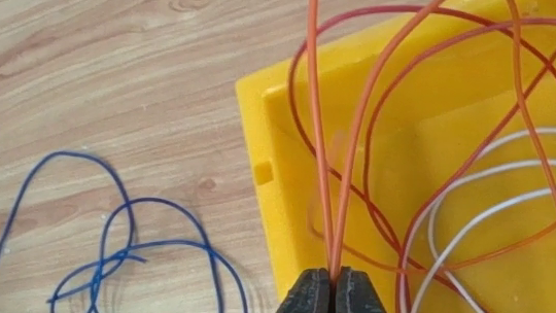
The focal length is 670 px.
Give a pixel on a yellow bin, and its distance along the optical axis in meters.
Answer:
(274, 135), 0.217 meters

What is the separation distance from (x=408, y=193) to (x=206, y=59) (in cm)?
12.7

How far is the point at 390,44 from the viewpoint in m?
0.20

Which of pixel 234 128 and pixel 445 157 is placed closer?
pixel 445 157

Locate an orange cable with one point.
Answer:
(313, 45)

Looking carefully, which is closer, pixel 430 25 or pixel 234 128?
pixel 430 25

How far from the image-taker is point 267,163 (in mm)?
215

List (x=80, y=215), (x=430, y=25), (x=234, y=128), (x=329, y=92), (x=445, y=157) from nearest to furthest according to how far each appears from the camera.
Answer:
(x=430, y=25) < (x=329, y=92) < (x=445, y=157) < (x=234, y=128) < (x=80, y=215)

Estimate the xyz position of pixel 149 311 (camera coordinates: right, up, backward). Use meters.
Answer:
(-0.061, -0.075, -0.322)

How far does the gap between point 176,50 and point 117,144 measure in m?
0.06

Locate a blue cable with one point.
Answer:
(97,266)

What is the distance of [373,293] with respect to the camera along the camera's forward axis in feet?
0.41

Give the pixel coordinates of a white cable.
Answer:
[522,201]

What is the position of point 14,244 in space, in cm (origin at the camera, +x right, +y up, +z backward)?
(-14.3, -4.9, -37.2)

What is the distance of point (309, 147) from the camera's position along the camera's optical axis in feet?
0.75

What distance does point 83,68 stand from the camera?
372 millimetres

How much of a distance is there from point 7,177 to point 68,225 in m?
0.06

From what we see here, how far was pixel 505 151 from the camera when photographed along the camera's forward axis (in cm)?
25.5

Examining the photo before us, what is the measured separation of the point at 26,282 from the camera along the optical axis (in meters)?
0.36

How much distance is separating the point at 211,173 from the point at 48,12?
151mm

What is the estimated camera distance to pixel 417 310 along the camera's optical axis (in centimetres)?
25.3
